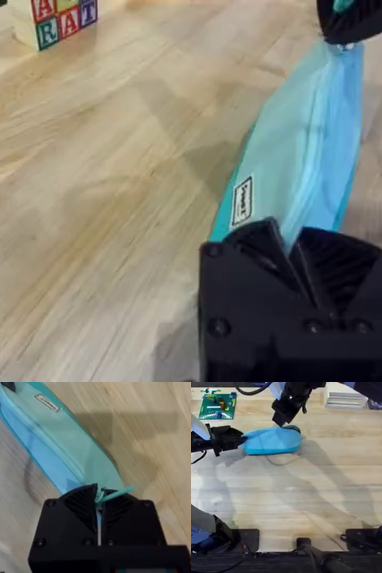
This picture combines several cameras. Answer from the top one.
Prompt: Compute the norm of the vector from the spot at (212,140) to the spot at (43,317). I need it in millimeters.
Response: approximately 196 millimeters

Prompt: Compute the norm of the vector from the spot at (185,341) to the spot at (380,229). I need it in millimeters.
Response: approximately 181 millimeters

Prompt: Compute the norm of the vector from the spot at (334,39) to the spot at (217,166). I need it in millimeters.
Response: approximately 126 millimeters

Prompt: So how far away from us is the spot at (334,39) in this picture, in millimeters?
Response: approximately 255 millimeters

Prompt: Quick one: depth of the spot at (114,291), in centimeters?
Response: approximately 24.1 centimeters

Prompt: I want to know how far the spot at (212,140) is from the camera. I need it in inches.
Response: approximately 13.4 inches

